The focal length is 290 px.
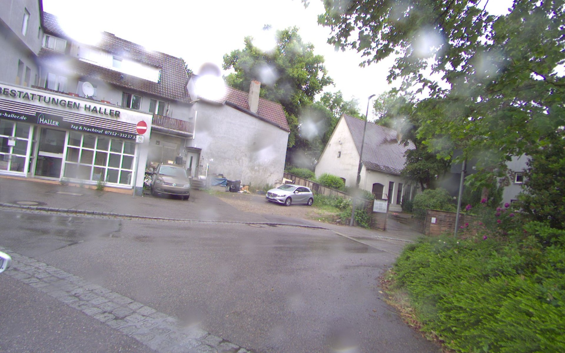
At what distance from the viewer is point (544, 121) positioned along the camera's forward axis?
13.0 feet

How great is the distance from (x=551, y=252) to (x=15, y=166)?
16889 millimetres

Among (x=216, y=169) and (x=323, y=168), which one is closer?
(x=216, y=169)

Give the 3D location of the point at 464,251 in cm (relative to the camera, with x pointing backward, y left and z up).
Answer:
(-520, -324, -115)

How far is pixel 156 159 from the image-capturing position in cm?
2405

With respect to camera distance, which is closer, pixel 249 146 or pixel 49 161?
pixel 49 161

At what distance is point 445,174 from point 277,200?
797 inches

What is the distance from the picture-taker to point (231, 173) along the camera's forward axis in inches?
1033

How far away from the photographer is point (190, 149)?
25.5m

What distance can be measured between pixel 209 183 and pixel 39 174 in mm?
11036

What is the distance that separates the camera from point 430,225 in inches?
809

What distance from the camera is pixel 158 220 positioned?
9.02 metres

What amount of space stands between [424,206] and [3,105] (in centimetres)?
2465

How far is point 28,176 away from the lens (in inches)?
474

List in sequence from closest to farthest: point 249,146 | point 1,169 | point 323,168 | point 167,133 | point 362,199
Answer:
point 1,169 < point 362,199 < point 167,133 < point 249,146 < point 323,168

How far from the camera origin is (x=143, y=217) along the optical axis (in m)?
8.81

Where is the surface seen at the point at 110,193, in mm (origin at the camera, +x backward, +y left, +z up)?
(-12887, 7696, -371)

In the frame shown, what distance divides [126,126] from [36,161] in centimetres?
383

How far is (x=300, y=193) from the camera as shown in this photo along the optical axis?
20958mm

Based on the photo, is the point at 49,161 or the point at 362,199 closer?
the point at 49,161

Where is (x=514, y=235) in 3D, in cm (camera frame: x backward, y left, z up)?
(-545, -433, -92)

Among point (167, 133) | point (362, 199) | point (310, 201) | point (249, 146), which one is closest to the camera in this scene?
point (362, 199)

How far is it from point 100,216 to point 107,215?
0.26 meters
